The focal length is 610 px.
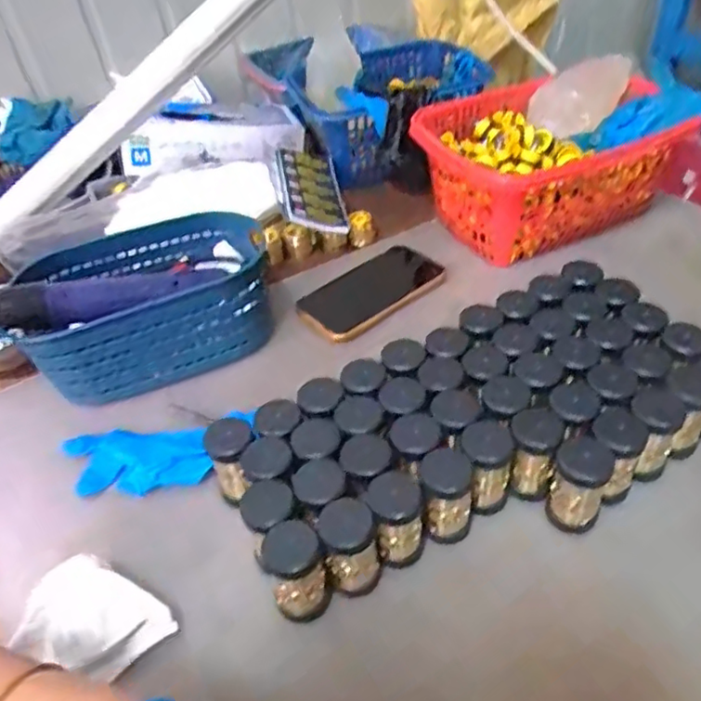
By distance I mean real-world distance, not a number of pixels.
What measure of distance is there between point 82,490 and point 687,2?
1285 mm

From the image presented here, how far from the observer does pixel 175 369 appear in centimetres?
54.4

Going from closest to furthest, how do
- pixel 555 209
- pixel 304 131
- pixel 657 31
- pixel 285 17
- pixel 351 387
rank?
pixel 351 387 < pixel 555 209 < pixel 304 131 < pixel 285 17 < pixel 657 31

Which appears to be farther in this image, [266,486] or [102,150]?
[102,150]

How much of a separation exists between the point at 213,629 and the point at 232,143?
0.567 meters

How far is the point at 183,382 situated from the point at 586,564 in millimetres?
363

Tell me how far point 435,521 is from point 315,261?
0.363m

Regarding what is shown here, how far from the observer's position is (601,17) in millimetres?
1130

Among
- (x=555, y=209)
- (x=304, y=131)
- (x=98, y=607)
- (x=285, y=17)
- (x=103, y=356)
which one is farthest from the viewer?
(x=285, y=17)

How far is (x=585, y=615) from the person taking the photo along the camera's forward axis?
1.261 feet

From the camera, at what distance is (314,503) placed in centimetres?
37.6

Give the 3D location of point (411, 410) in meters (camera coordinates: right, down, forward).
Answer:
(0.043, 0.042, 0.425)

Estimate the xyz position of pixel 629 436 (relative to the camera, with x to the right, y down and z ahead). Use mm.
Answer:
(182, 56, 392)

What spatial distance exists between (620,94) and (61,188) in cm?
59.0

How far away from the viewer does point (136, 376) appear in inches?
21.05

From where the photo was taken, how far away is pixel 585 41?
1.155 meters

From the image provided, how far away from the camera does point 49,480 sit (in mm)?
490

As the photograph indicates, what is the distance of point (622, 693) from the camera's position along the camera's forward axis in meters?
0.351

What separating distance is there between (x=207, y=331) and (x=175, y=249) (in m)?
0.126

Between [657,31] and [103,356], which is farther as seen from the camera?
[657,31]

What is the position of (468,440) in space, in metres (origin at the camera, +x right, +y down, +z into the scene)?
(0.078, 0.059, 0.400)

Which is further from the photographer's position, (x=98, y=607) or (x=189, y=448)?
(x=189, y=448)

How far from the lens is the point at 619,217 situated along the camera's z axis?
0.637 m
